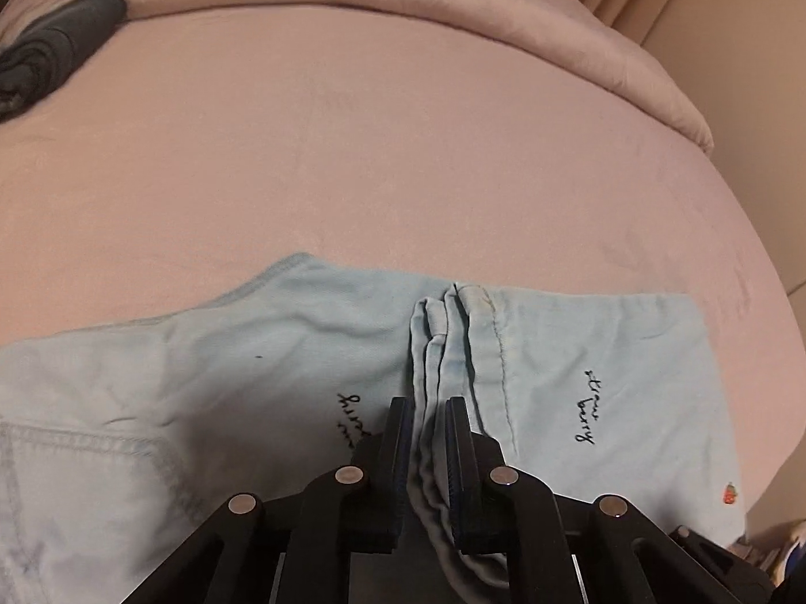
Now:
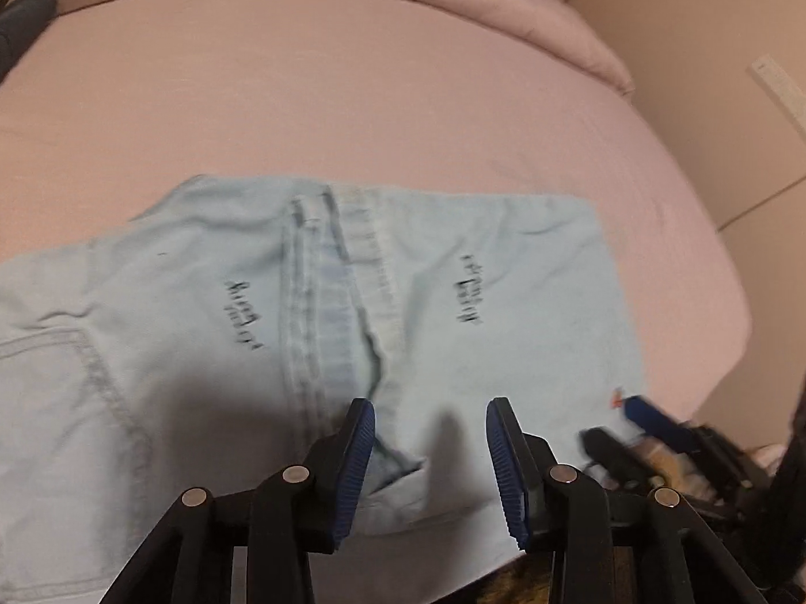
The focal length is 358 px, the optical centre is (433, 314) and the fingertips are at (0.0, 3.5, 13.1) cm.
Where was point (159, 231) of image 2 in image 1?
[251, 325]
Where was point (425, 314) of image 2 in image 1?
[545, 439]
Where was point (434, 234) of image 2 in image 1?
[558, 345]
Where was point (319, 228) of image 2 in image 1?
[448, 342]
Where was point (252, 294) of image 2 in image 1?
[362, 408]
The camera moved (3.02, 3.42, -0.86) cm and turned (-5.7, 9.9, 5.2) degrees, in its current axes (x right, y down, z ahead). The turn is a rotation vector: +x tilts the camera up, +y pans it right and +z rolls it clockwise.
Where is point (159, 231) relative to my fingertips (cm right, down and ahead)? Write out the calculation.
In image 1: (251, 325)
Lens distortion: too large to triangulate
Estimated depth: about 11.6 cm
Right of the camera: about -11.7 cm
Down from the camera: about -3.6 cm
Offset = (right, down, depth) - fingertips = (-11.7, -3.6, 11.6) - (0.0, 3.5, 13.1) = (-11.7, -7.1, -1.5) cm
Between the fingers? no
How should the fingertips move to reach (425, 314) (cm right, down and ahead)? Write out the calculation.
In image 1: (545, 439)
Lens distortion: too large to triangulate
Estimated depth: about 16.2 cm
Right of the camera = (x - centre x) * depth / focal length = (425 - 433) * 16.2 / 358 = -0.4 cm
Down from the camera = (y - centre y) * depth / focal length = (314 - 314) * 16.2 / 358 = 0.0 cm
Offset = (right, down, depth) - fingertips = (-0.4, 0.0, 16.2) - (0.0, 3.5, 13.1) = (-0.4, -3.5, 3.1) cm
Between the fingers? no
